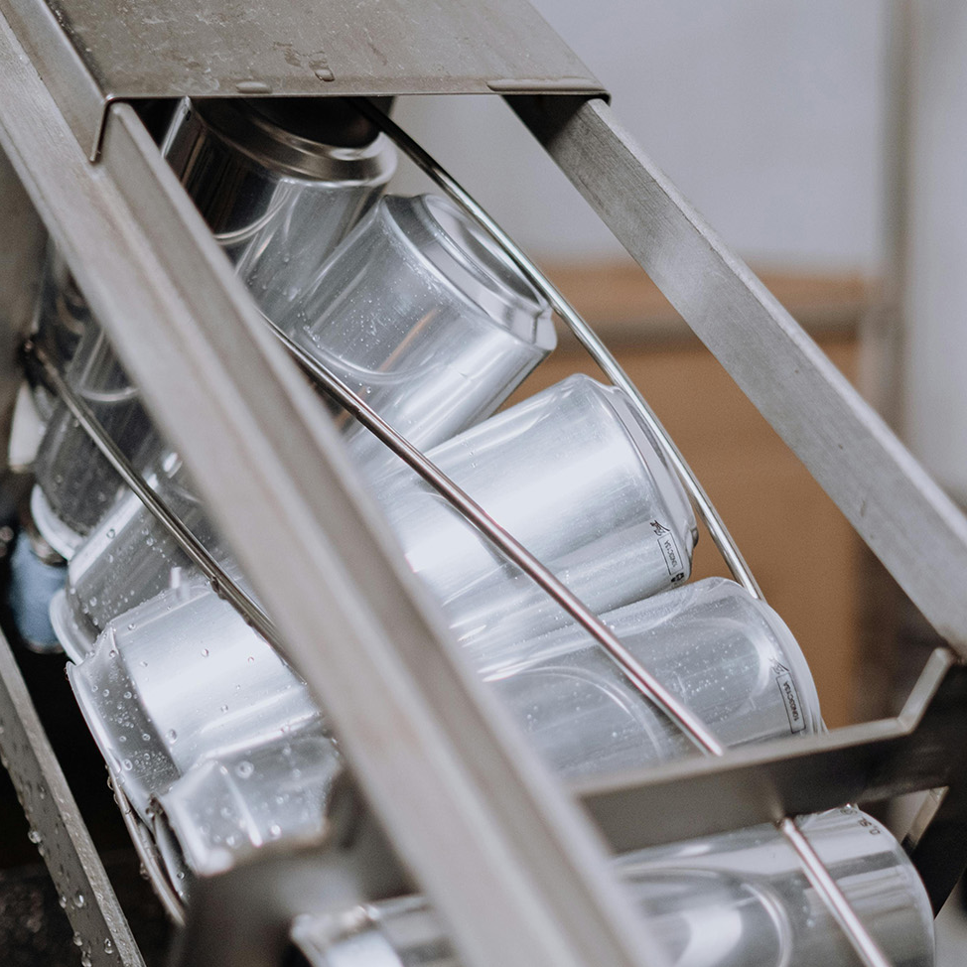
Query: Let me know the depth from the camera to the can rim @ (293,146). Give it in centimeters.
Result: About 48.3 cm.
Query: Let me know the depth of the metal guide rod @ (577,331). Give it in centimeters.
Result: About 49.7 cm.
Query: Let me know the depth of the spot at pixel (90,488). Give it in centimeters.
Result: About 54.7 cm.
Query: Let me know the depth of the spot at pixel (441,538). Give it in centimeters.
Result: About 46.1 cm.
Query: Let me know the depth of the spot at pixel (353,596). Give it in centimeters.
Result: About 33.5 cm.
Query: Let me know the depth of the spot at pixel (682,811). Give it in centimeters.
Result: About 38.3 cm.
